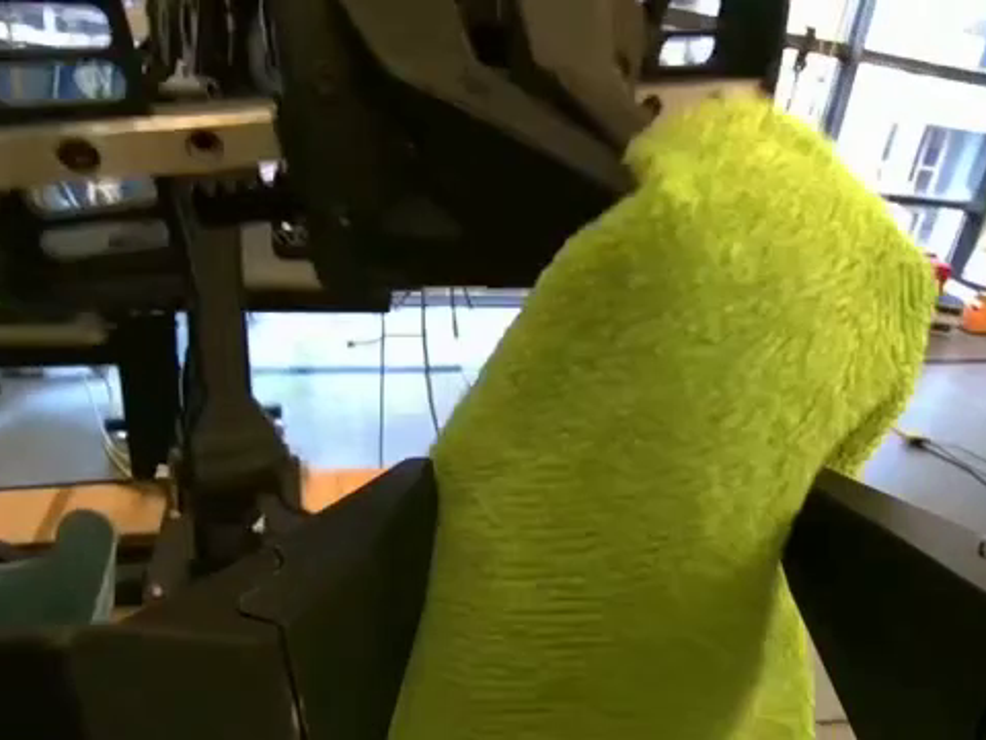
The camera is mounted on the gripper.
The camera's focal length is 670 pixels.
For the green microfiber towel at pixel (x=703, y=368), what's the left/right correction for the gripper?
right by 0.9 centimeters

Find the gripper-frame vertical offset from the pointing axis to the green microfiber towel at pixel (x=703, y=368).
up by 2.6 centimeters

